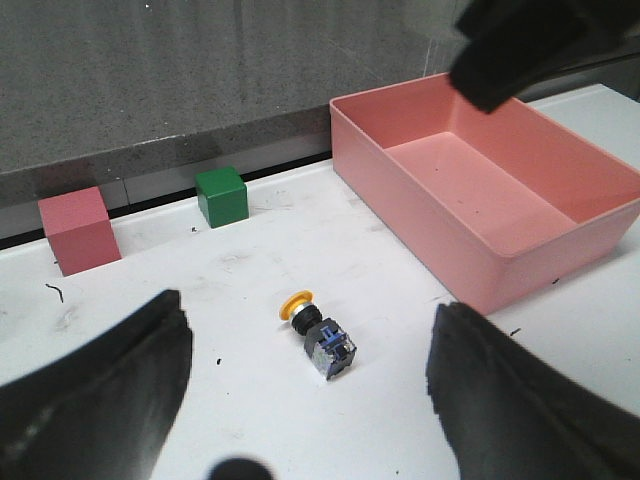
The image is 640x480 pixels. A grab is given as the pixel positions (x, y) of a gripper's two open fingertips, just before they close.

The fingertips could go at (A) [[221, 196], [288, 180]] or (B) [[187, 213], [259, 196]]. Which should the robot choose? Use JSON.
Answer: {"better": "B", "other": "finger_hits_object"}

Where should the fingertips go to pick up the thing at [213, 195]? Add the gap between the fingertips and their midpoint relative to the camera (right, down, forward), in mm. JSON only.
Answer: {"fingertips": [[193, 209], [249, 193]], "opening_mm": 70, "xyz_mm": [-119, -20, 591]}

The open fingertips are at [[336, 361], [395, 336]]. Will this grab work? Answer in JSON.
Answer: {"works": false, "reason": "finger_hits_object"}

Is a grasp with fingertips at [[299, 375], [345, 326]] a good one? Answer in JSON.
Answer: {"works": true}

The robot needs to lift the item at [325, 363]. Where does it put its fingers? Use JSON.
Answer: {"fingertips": [[301, 372], [362, 345]]}

